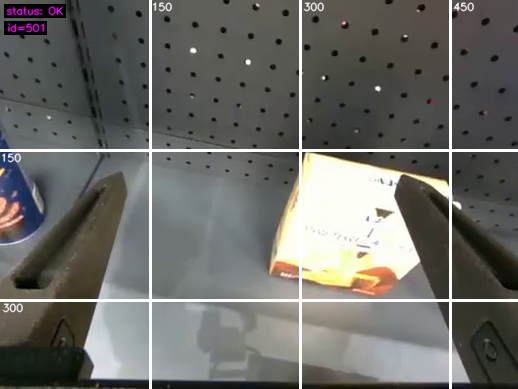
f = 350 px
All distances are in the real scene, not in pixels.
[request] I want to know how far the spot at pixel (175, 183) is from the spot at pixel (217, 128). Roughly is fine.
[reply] 9 cm
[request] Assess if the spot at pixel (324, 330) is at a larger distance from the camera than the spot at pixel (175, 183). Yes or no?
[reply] No
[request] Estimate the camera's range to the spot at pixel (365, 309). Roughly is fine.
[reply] 38 cm
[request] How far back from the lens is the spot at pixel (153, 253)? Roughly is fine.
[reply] 38 cm
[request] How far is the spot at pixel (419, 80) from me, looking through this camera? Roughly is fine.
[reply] 32 cm
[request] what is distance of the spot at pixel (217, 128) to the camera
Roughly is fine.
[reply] 39 cm
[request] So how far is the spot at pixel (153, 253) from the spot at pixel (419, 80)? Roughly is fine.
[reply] 31 cm
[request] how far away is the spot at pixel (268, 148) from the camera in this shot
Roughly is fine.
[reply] 40 cm
